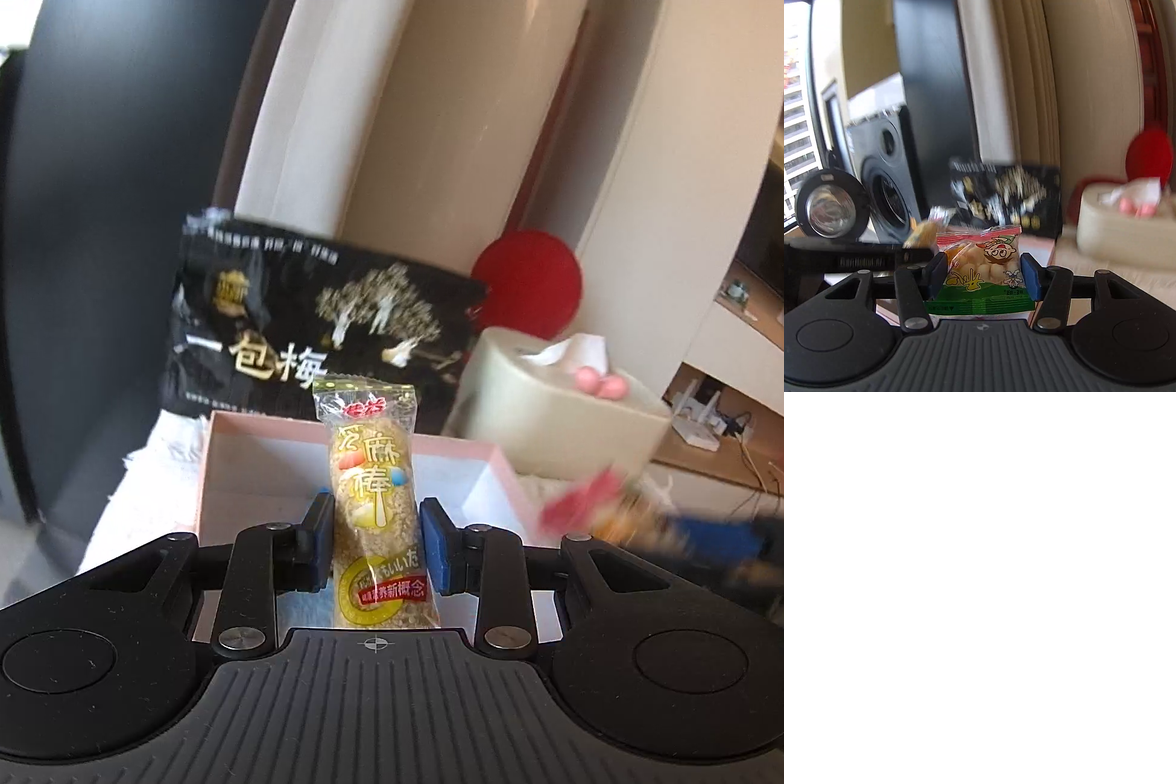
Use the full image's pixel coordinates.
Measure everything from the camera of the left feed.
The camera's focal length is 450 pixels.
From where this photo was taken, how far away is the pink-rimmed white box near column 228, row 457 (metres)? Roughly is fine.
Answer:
Estimated at 0.26 metres.
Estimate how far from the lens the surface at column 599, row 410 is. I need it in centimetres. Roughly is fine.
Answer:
Maybe 39 centimetres.
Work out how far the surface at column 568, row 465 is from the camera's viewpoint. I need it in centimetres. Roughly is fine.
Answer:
42 centimetres from the camera.
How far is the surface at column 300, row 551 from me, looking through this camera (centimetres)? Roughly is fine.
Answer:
Depth: 10 centimetres.
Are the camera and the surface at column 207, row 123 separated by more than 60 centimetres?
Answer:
No
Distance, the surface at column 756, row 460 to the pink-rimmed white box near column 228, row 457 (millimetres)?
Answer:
That's roughly 2189 millimetres.
